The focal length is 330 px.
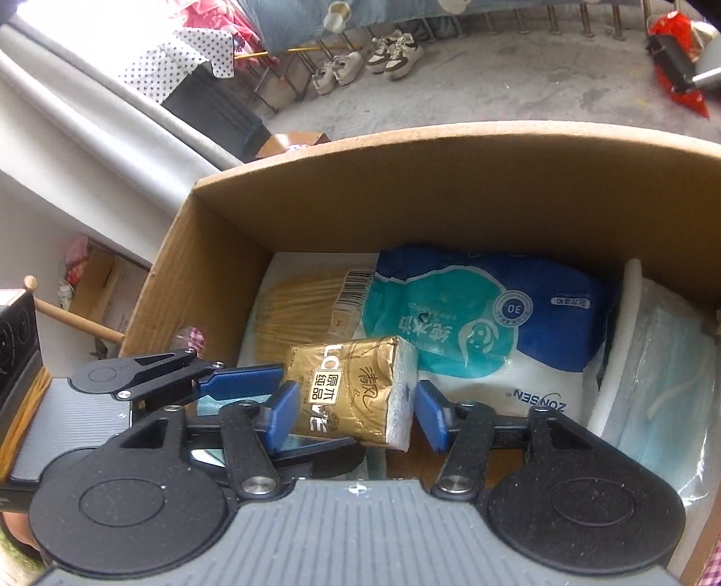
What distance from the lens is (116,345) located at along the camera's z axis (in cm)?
61.2

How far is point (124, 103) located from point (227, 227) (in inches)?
35.04

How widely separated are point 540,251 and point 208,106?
1.32 m

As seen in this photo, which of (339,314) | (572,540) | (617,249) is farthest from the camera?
(339,314)

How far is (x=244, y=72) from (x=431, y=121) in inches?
43.93

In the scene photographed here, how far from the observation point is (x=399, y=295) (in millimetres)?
187

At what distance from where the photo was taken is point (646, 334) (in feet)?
0.36

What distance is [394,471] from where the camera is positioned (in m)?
0.18

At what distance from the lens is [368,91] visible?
117.3cm

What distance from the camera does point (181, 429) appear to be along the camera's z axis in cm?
7.3

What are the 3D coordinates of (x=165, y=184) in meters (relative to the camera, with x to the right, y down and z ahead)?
(-0.565, -0.363, 0.828)

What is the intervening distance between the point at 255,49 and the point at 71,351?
68.46 inches

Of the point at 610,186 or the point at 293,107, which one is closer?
the point at 610,186

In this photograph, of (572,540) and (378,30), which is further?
(378,30)

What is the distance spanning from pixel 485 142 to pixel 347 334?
0.463 feet

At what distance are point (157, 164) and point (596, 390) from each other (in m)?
1.09

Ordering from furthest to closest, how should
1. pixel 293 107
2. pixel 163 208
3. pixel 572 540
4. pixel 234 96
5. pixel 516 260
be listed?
1. pixel 293 107
2. pixel 234 96
3. pixel 163 208
4. pixel 516 260
5. pixel 572 540

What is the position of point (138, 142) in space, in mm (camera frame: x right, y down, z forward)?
(-641, -484, 744)

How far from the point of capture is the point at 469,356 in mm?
150

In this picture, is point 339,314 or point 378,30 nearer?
point 339,314

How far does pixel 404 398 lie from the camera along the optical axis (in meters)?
0.15

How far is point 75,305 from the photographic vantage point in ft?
2.97

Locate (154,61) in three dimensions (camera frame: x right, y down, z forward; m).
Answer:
(-0.715, -0.865, 0.781)
